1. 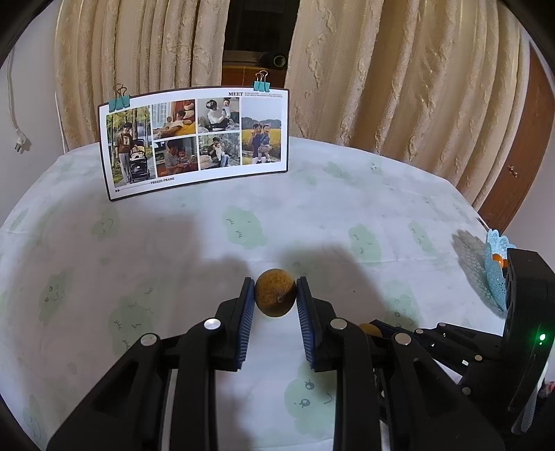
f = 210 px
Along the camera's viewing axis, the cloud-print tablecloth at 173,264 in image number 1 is 19.4 centimeters out.
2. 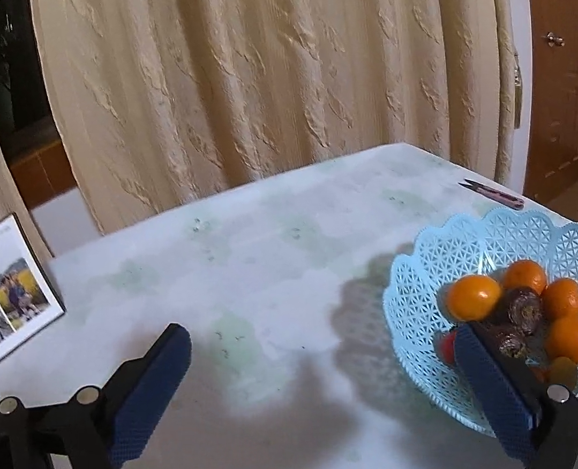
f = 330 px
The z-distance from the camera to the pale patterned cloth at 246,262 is 36.1 centimeters.
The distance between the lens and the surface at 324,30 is 65.0 centimeters.
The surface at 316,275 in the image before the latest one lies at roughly 21.2 centimeters from the camera.
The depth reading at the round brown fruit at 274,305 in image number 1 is 11.1 centimeters.
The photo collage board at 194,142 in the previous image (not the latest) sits 27.1 centimeters from the camera.
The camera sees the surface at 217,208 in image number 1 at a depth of 26.5 centimeters.
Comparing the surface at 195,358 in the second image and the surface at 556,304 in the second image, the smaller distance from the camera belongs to the surface at 556,304 in the second image.
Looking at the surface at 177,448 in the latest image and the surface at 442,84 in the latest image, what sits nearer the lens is the surface at 177,448 in the latest image.
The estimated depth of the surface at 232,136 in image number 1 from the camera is 29.2 centimeters.
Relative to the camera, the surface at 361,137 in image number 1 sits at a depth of 65.0 centimeters.
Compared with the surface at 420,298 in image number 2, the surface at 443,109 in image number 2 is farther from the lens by 52.5 centimeters.
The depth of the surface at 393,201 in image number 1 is 34.8 centimeters.
